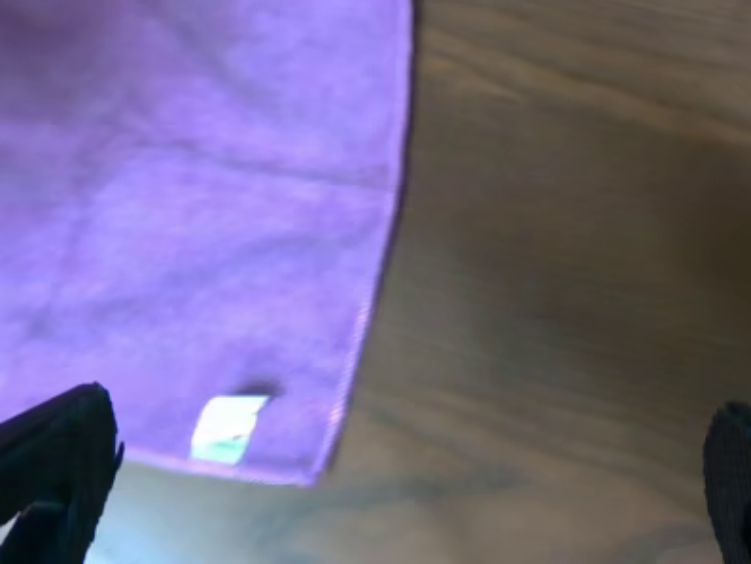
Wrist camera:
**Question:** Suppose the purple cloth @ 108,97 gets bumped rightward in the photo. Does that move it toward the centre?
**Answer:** Yes

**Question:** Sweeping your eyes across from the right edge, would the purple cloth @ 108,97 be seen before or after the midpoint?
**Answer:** After

